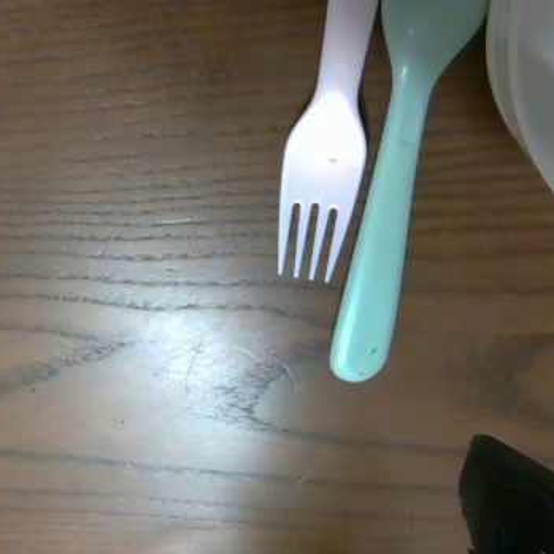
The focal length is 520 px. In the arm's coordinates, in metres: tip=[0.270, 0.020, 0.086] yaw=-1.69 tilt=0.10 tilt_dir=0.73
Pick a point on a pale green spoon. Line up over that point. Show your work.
Pale green spoon: at (429, 26)
Where the gripper would land: (229, 282)
Offset right in the picture ≈ 0.056 m
Offset up in the picture ≈ 0.083 m
Picture right, in the arm's axes = (cos(yaw), sin(yaw)) = (cos(-1.69), sin(-1.69)) = (-0.119, -0.993)
Picture up, in the arm's axes = (-sin(yaw), cos(yaw)) = (0.993, -0.119)
Move = offset right × picture right + offset up × picture up = 0.056 × (-0.119, -0.993) + 0.083 × (0.993, -0.119) = (0.076, -0.065) m
New position = tip + move = (0.270, 0.020) + (0.076, -0.065) = (0.346, -0.045) m
Distance to move = √(0.076² + (-0.065)²) = 0.100 m
Lined up before the move (within 0.02 m)? 0.100 ≥ 0.02, so no
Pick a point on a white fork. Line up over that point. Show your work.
White fork: at (327, 143)
Where the gripper would land: (229, 282)
Offset right in the picture ≈ 0.030 m
Offset up in the picture ≈ 0.050 m
Picture right, in the arm's axes = (cos(yaw), sin(yaw)) = (cos(-1.69), sin(-1.69)) = (-0.119, -0.993)
Picture up, in the arm's axes = (-sin(yaw), cos(yaw)) = (0.993, -0.119)
Move = offset right × picture right + offset up × picture up = 0.030 × (-0.119, -0.993) + 0.050 × (0.993, -0.119) = (0.046, -0.036) m
New position = tip + move = (0.270, 0.020) + (0.046, -0.036) = (0.316, -0.016) m
Distance to move = √(0.046² + (-0.036)²) = 0.058 m
Lined up before the move (within 0.02 m)? 0.058 ≥ 0.02, so no
